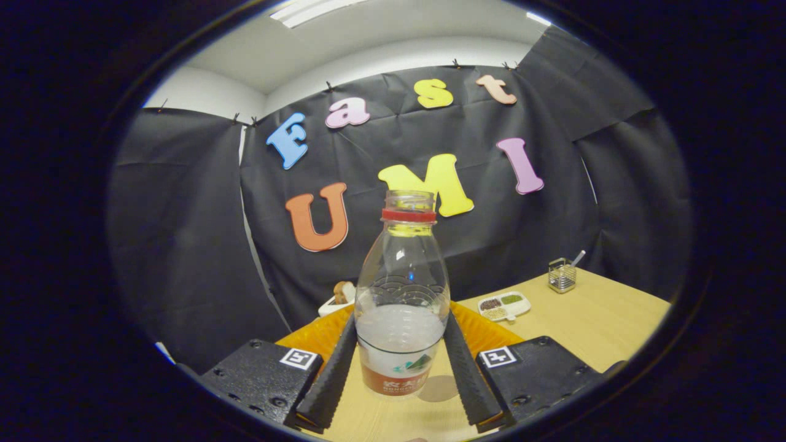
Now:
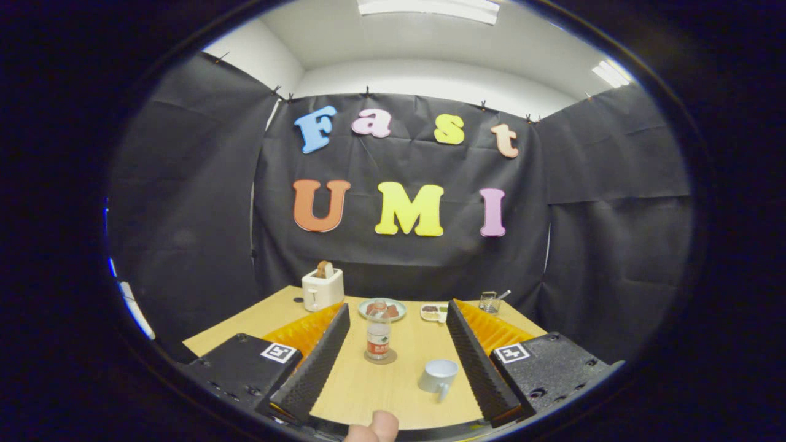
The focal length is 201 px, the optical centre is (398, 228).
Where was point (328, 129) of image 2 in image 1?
[302, 136]
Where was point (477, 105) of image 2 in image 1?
[450, 65]
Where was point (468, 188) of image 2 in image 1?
[482, 146]
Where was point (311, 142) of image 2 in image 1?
[290, 155]
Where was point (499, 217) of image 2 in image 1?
[530, 167]
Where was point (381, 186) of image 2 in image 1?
[381, 175]
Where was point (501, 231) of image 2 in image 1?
[539, 183]
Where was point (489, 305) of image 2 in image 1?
[561, 277]
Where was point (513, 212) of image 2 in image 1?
[542, 160]
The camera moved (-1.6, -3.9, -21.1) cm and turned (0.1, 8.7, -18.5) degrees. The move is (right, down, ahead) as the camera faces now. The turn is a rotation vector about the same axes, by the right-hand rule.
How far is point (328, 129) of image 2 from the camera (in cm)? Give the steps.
Same point in image 1: (302, 136)
Lens distortion: too large to triangulate
Depth ≈ 102.0 cm
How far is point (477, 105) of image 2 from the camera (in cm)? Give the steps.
Same point in image 1: (450, 65)
Lens distortion: too large to triangulate
Depth ≈ 108.0 cm
